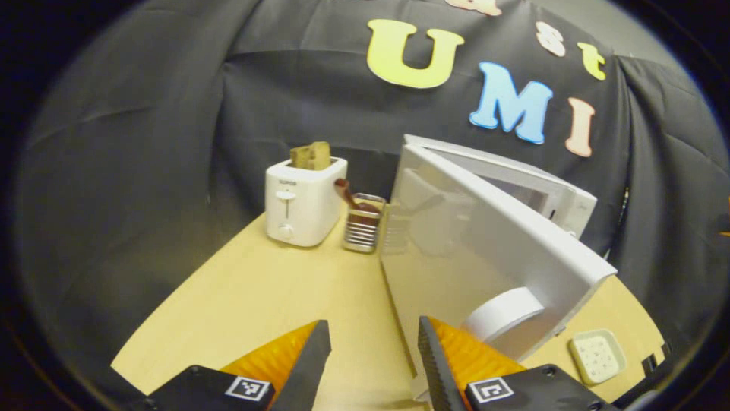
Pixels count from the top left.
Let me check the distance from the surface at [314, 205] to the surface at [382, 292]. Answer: 22.3 cm.
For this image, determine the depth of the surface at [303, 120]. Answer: 76.2 cm.
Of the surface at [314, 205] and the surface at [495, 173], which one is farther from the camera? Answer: The surface at [314, 205].
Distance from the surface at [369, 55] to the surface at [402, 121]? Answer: 30.2 cm.
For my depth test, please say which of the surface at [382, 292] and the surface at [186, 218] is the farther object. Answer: The surface at [186, 218].
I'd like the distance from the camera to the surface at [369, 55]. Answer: 69.1 cm.
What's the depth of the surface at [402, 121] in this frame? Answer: 79.7 cm.
